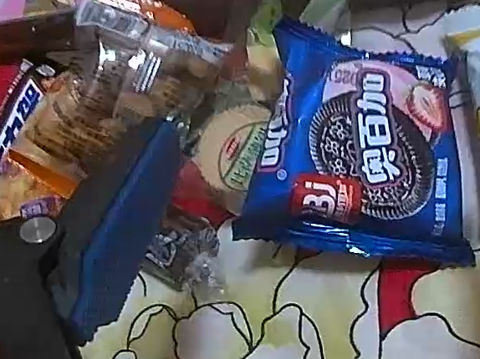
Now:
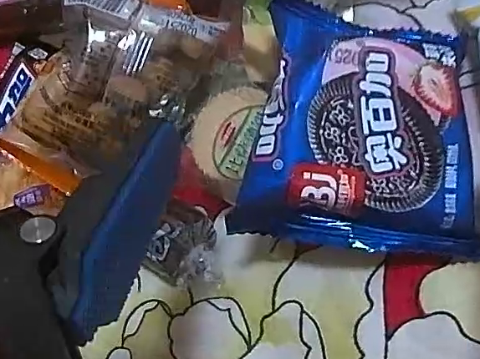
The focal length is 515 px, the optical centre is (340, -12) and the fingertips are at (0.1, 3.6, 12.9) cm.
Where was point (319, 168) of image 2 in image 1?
[320, 178]
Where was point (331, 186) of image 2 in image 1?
[331, 195]
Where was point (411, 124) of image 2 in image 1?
[404, 139]
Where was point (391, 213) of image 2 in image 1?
[386, 220]
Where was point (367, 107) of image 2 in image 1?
[364, 123]
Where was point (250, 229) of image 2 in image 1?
[254, 235]
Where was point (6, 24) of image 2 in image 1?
[13, 41]
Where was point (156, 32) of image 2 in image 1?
[164, 52]
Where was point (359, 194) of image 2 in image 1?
[356, 203]
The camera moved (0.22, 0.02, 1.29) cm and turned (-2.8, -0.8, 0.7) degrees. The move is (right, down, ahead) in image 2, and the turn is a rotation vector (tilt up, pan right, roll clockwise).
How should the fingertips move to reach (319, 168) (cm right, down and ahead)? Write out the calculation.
Match in image 1: (320, 178)
Lens distortion: too large to triangulate
Depth ≈ 12.7 cm
Right of the camera ≈ -0.5 cm
Down from the camera ≈ 4.7 cm
From the fingertips = (right, down, depth) − fingertips = (-0.5, 4.7, 12.7) − (0.1, 3.6, 12.9) = (-0.6, 1.1, -0.2) cm
Between the fingers? yes
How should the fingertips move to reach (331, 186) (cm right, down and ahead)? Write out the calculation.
Match in image 1: (331, 195)
Lens distortion: too large to triangulate
Depth ≈ 12.5 cm
Right of the camera ≈ -0.2 cm
Down from the camera ≈ 5.1 cm
From the fingertips = (right, down, depth) − fingertips = (-0.2, 5.1, 12.5) − (0.1, 3.6, 12.9) = (-0.3, 1.5, -0.4) cm
Between the fingers? maybe
